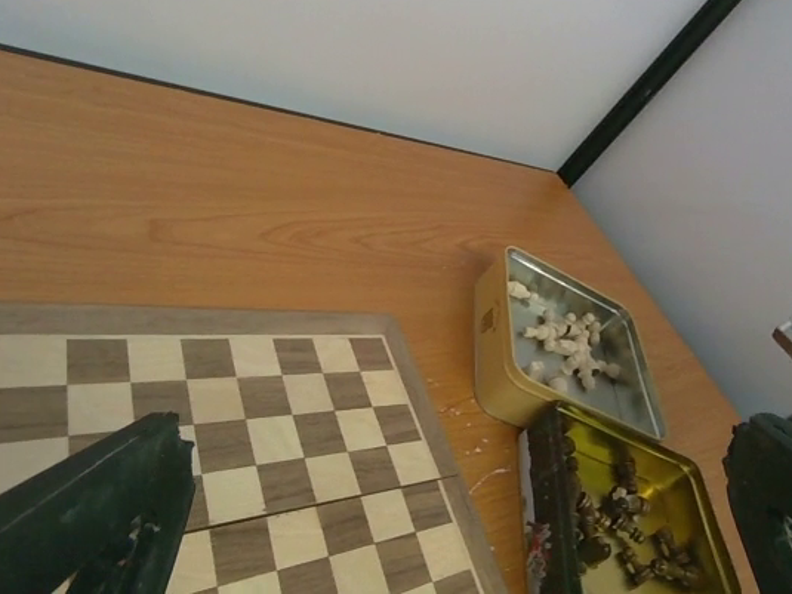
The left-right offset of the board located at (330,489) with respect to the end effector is 8cm to the left.
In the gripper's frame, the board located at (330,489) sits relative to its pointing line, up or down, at 21cm down.
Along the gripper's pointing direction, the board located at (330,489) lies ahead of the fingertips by 18cm.
